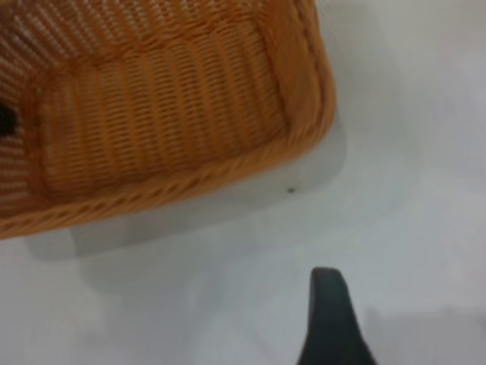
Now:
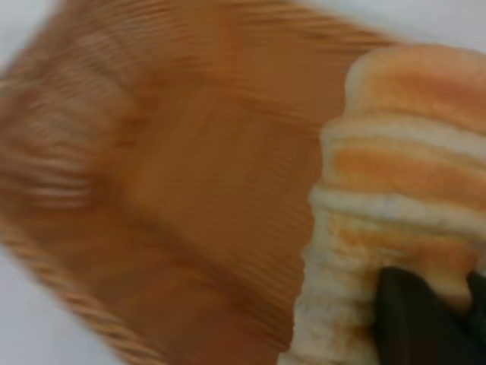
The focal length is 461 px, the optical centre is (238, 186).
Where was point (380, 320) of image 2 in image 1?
on the gripper
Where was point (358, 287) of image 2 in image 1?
moved
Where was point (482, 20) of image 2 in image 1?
out of view
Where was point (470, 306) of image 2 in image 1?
on the gripper
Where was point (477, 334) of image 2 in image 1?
on the gripper
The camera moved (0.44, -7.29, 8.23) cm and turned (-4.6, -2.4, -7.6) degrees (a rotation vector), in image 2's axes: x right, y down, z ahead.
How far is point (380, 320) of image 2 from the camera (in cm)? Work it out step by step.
In image 1: it moves with the camera, so can't triangulate
Estimated depth ≈ 9.7 cm
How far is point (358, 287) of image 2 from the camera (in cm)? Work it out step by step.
In image 1: it moved, so can't triangulate
Estimated depth ≈ 10.1 cm
